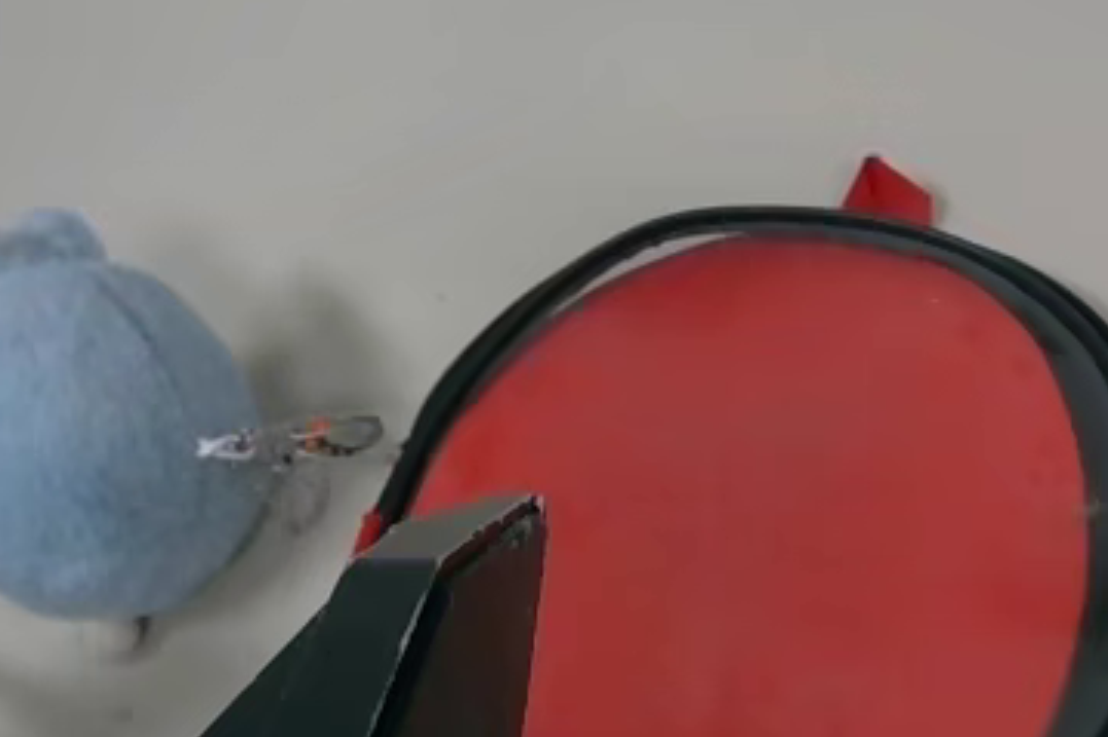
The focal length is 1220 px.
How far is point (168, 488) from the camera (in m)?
0.264
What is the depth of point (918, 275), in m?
0.271
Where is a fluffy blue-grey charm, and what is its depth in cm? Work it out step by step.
Pixel: (63, 390)
Edges: (83, 223), (83, 618)
Size in pixels = 618 - 223 = 395 px
Actual size ≈ 8.8 cm
Depth = focal length × actual size / size in pixels = 1220 × 8.8 / 395 = 27.2 cm
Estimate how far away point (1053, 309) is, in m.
0.255
